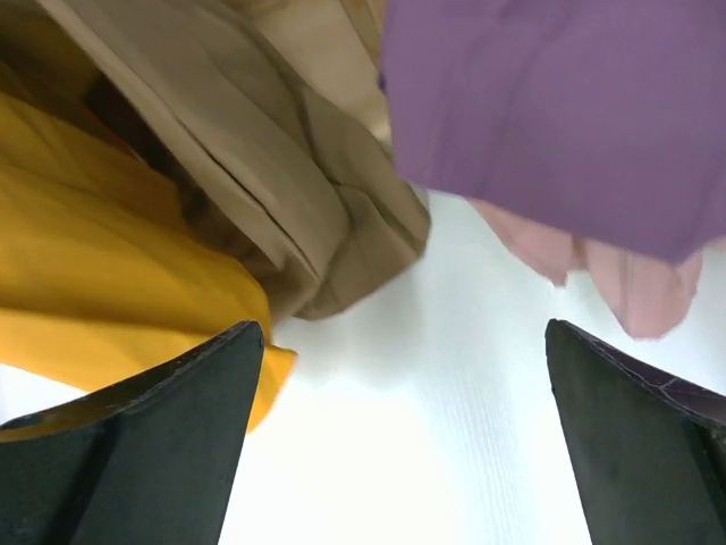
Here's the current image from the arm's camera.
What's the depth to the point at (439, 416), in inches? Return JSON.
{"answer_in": 14.8}

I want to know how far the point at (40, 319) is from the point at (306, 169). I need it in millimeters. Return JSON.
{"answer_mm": 182}

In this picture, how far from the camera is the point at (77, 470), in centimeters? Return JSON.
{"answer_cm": 7.0}

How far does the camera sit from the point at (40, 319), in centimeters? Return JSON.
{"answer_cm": 20.8}

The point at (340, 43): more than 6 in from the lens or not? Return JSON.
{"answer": true}

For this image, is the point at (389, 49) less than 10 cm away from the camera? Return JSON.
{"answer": false}

